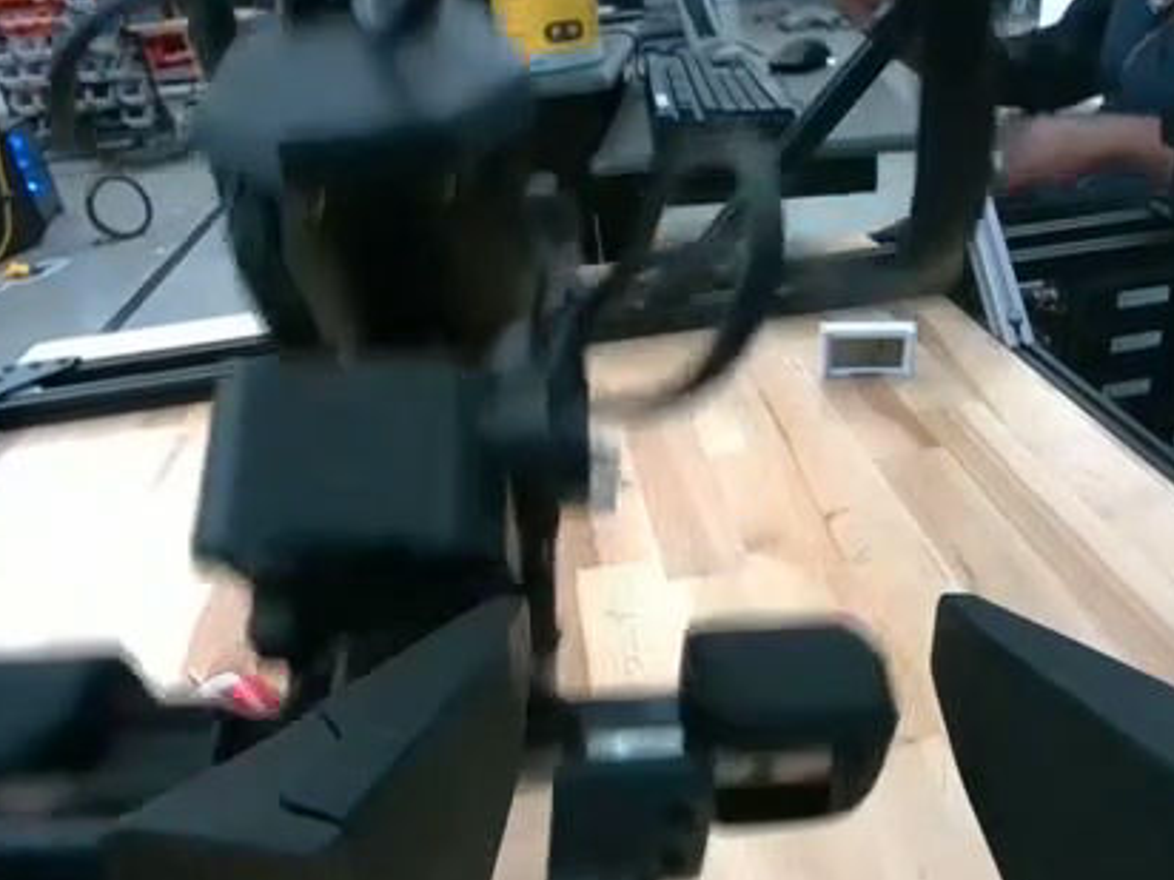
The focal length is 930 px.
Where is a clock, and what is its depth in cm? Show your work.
Location: (867, 346)
Endpoints: (822, 348), (913, 348)
Span in pixels = 913 - 822 = 91 px
Real span ≈ 5.9 cm
Distance from the camera = focal length × real span / span in pixels = 930 × 5.9 / 91 = 60.3 cm
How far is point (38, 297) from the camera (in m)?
3.623
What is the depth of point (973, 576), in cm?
43.5
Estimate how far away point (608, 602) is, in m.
0.443
